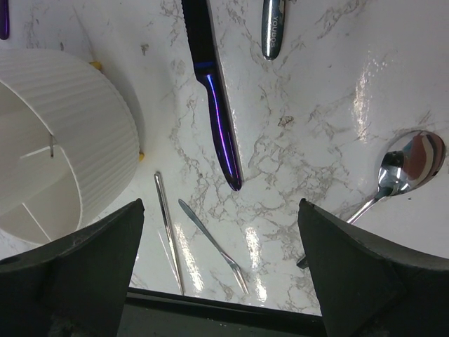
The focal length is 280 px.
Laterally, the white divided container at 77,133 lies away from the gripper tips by 92 millimetres left.
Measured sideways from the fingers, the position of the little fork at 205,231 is 16 millimetres left.
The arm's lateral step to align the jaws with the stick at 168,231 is 59 millimetres left.
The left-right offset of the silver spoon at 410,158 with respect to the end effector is 137 millimetres right.
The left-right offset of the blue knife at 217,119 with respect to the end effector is 2 millimetres left.
